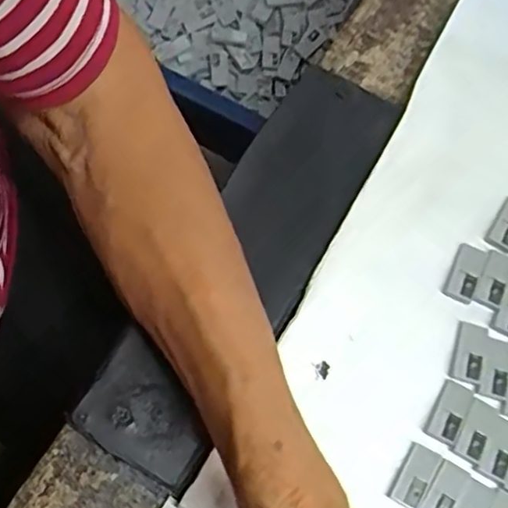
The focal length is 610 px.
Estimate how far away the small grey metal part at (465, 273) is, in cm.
29.4
